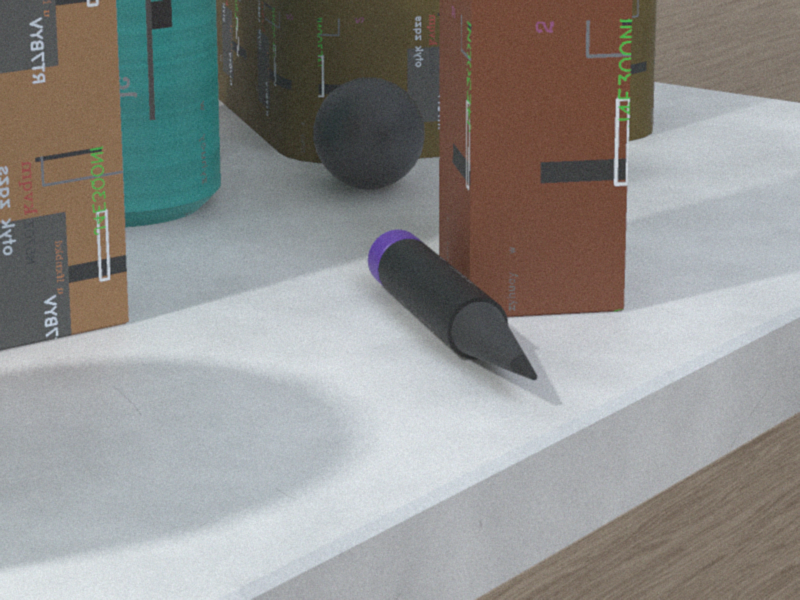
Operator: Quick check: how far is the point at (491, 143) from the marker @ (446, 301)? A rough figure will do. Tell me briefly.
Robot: 43 mm or so.
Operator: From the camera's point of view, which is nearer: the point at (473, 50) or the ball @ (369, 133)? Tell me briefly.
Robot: The point at (473, 50) is in front.
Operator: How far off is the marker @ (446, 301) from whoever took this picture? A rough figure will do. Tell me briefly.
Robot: Close to 549 mm.
